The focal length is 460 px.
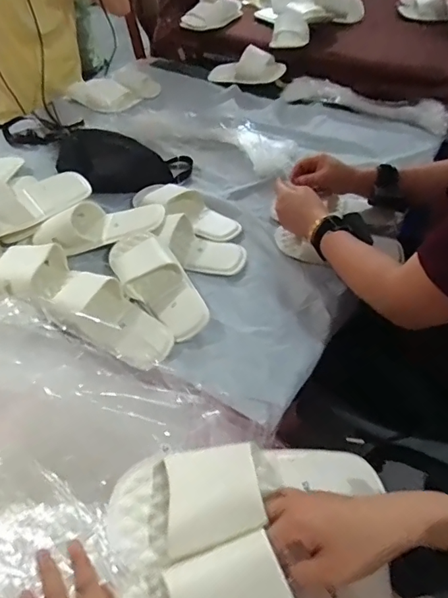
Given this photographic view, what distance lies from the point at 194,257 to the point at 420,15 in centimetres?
92.1

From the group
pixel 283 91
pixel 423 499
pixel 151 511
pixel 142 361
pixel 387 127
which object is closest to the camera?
pixel 423 499

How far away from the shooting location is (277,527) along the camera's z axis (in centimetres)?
36.1

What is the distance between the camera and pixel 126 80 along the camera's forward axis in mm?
1161

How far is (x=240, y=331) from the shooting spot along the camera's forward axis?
2.311 ft

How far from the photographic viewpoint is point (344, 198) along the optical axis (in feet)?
2.76

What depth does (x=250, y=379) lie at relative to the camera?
0.66m

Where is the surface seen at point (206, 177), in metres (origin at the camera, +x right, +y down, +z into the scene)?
(-0.036, -0.252, 0.957)

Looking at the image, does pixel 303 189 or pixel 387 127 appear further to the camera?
pixel 387 127

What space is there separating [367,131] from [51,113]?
2.417 feet

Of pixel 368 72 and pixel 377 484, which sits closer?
pixel 377 484

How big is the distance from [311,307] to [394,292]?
6.03 inches

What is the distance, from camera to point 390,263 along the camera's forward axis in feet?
1.94

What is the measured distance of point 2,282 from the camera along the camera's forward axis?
0.72m

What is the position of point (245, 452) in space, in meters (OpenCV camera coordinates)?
(0.020, 0.141, 0.424)

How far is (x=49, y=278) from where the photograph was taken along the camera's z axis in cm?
76.4

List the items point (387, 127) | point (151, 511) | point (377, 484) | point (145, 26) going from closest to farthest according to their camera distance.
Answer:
point (151, 511) → point (377, 484) → point (387, 127) → point (145, 26)

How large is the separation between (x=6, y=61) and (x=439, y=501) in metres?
1.31

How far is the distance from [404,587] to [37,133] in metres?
1.07

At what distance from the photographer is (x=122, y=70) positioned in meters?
1.17

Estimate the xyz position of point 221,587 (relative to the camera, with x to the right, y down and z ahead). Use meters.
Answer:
(-0.002, 0.214, 0.342)

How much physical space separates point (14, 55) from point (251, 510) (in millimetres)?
1240

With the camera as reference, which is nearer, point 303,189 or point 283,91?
point 303,189
